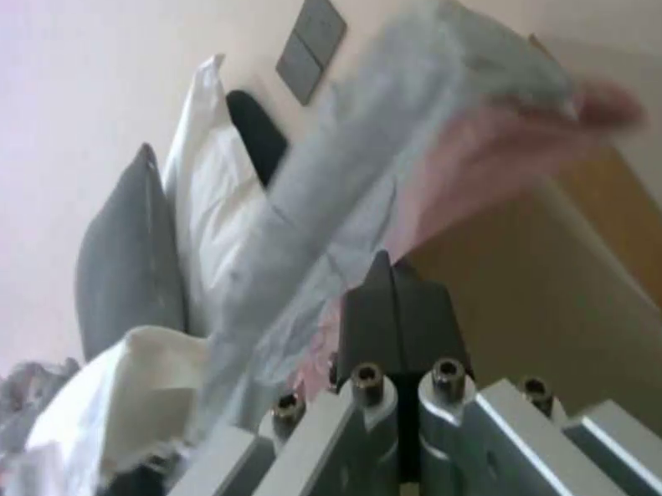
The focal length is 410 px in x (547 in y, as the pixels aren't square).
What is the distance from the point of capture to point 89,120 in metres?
1.356

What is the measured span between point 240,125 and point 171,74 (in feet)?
0.961

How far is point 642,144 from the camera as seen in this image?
0.563 metres

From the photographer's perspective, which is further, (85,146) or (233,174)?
(85,146)

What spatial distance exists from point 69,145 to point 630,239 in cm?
168.2

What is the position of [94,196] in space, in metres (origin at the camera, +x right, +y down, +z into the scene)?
(-0.872, -0.145, 1.558)

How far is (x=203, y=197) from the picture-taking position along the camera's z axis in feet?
2.773

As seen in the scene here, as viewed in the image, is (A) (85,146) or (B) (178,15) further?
(A) (85,146)

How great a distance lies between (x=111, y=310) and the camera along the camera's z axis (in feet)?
2.596

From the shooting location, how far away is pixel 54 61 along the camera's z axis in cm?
133.6

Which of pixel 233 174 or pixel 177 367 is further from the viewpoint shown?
pixel 233 174

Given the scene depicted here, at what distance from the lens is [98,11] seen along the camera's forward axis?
3.680 feet

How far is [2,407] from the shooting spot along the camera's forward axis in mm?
764

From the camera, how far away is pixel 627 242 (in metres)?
0.472

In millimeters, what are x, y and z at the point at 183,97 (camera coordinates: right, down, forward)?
(-377, -291, 1070)

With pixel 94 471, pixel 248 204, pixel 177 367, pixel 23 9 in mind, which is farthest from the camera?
pixel 23 9

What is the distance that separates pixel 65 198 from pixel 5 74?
0.377 metres

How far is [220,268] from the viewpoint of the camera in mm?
806

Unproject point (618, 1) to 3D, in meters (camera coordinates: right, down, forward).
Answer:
(0.389, -0.251, 0.516)

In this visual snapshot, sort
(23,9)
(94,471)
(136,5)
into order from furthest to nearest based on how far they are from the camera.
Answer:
(23,9) > (136,5) > (94,471)

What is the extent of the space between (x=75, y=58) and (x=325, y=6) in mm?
914

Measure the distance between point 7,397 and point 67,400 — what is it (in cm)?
42.8

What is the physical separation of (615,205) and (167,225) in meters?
0.780
